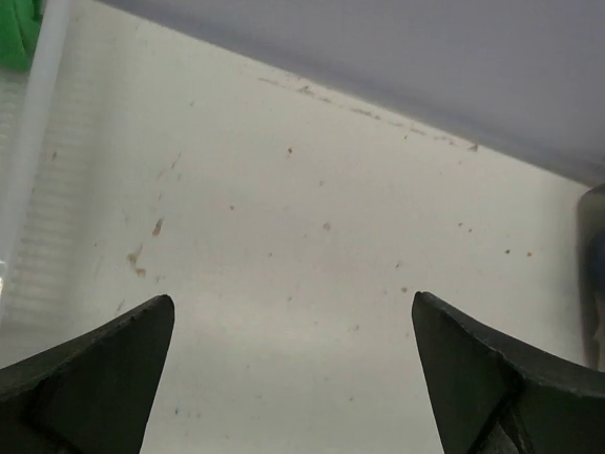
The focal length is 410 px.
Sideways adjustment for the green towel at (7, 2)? 21.3cm left
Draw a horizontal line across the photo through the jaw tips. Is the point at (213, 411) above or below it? below
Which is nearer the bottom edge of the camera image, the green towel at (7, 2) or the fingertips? the fingertips
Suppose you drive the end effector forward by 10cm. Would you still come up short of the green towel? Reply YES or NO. YES
